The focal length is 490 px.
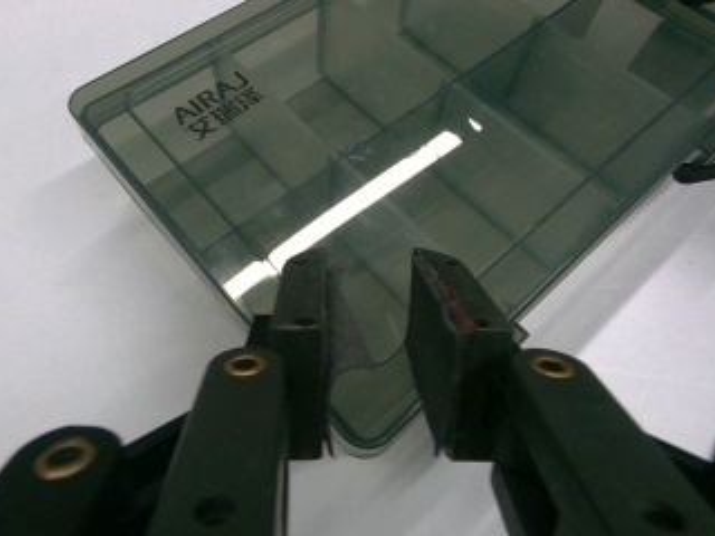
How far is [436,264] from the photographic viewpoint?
102 millimetres

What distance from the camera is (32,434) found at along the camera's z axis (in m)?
0.14

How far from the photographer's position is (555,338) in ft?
0.55

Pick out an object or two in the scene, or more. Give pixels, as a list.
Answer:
- organizer box (430, 146)

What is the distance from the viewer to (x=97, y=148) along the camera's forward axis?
0.464 ft

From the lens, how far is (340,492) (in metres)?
0.14

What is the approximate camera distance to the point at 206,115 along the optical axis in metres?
0.17

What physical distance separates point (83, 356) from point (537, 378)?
0.455 ft

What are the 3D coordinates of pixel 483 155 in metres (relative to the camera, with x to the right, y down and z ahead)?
(0.049, -0.045, 0.196)

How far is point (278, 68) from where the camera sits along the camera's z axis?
19.6cm

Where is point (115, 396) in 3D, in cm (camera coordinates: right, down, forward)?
(-7.5, 4.0, 14.5)

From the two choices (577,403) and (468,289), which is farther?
(468,289)

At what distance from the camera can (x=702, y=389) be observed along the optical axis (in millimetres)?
163

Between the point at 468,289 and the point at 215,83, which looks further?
the point at 215,83

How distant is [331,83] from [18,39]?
0.478ft

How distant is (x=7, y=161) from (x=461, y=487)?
0.20 m

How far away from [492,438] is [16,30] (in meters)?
0.26

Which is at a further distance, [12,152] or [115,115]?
[12,152]
